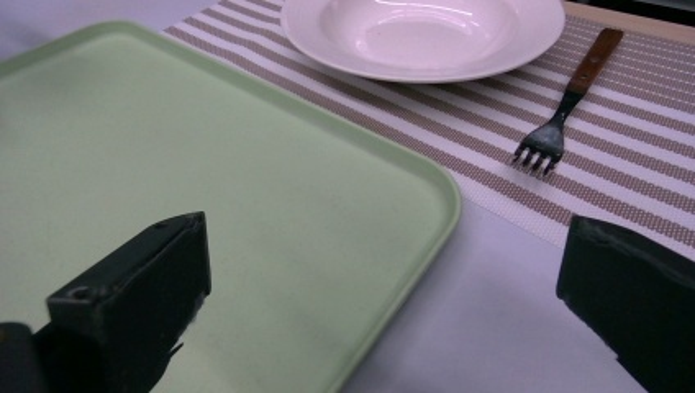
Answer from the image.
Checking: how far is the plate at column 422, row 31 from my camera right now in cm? ~30.0 cm
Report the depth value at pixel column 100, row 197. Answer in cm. ~21.1 cm
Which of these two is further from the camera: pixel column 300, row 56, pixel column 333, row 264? pixel column 300, row 56
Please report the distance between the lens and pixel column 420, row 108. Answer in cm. ~24.9 cm
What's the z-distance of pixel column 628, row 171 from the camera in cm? ~20.3 cm
